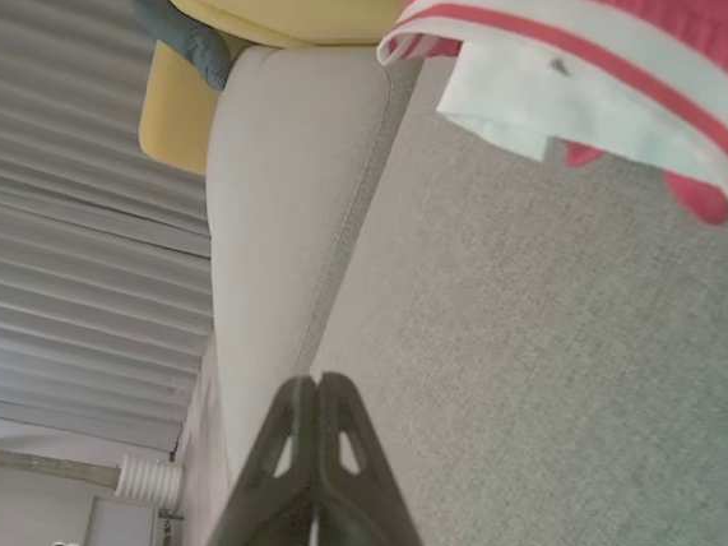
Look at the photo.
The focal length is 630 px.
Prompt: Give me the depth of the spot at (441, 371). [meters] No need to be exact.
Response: It's 0.25 meters away.

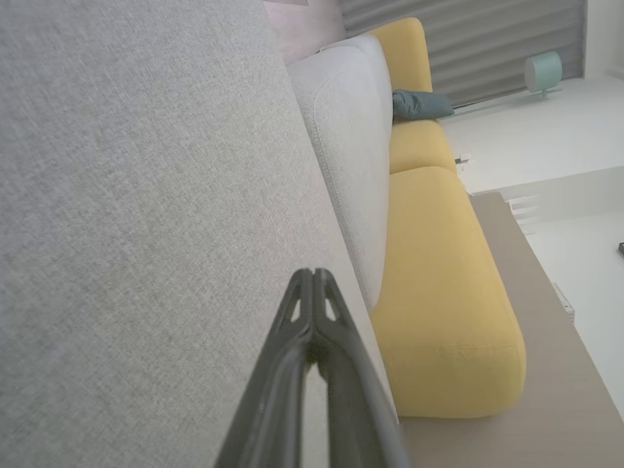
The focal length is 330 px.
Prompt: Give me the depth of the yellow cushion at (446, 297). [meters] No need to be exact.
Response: It's 0.87 meters away.

